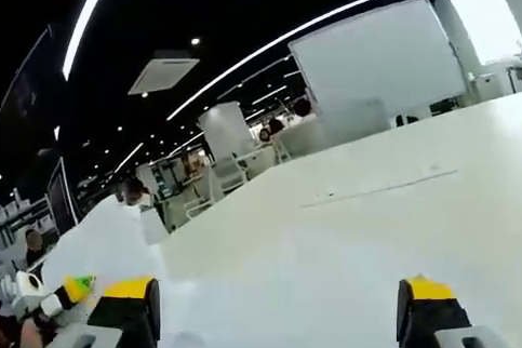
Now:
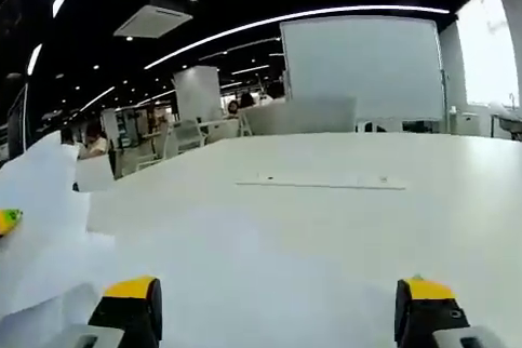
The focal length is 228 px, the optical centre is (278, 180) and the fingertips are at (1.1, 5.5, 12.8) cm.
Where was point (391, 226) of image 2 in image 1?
[450, 211]
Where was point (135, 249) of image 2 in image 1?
[222, 290]
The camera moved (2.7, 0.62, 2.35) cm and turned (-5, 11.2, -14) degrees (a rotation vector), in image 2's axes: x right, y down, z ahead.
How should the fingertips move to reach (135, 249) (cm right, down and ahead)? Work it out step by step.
Same point in image 1: (222, 290)
Lens distortion: too large to triangulate
Depth ≈ 23.3 cm
Right of the camera ≈ -17.7 cm
Down from the camera ≈ 8.5 cm
Offset = (right, down, depth) − fingertips = (-17.7, 8.5, 23.3) − (1.1, 5.5, 12.8) = (-18.8, 3.0, 10.5) cm
Between the fingers? no
